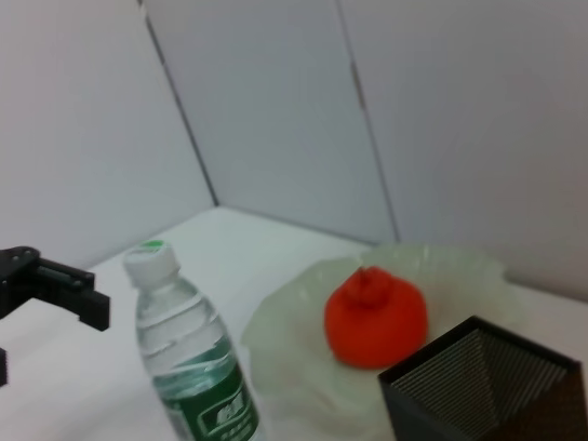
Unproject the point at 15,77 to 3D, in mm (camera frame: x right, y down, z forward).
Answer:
(-361, -186, 858)

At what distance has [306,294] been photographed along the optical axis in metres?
0.591

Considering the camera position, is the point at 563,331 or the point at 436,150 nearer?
the point at 563,331

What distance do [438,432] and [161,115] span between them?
0.760 m

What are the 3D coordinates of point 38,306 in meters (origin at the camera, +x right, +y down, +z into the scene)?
(-0.335, 0.113, 0.865)

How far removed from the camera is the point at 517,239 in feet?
1.889

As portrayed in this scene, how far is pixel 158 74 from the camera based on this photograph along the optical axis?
95.9 centimetres

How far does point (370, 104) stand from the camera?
2.125 ft

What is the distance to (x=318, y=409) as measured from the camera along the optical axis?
0.509 meters

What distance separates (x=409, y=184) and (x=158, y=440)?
0.335m

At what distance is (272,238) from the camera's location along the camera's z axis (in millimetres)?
850

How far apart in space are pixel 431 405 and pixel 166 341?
0.566 feet

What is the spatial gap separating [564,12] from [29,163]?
2.285 ft

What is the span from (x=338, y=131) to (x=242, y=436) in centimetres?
36.3

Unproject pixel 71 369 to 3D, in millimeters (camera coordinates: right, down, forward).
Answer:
(-231, 155, 686)

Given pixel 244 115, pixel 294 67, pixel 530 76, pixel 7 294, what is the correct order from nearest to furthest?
pixel 7 294 → pixel 530 76 → pixel 294 67 → pixel 244 115

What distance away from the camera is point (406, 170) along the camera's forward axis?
650 mm

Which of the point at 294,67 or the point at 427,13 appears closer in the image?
the point at 427,13

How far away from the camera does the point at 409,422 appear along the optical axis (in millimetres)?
331

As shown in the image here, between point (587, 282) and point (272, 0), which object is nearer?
point (587, 282)

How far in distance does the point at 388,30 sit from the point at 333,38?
0.253ft

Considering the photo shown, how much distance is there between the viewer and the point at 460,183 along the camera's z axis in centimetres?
59.9

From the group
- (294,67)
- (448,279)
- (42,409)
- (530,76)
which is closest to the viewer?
(530,76)
